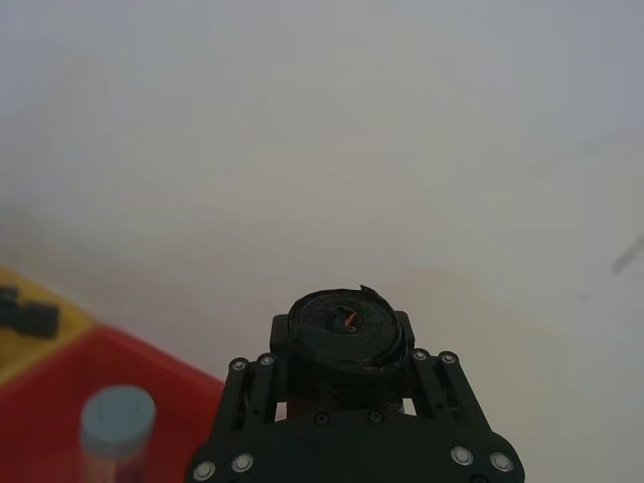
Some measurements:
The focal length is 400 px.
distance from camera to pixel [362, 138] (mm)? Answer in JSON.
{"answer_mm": 260}
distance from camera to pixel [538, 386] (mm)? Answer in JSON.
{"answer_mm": 274}
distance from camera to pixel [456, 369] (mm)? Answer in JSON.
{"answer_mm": 145}
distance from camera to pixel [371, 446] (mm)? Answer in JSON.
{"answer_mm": 106}
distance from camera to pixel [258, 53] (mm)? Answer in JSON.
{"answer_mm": 265}
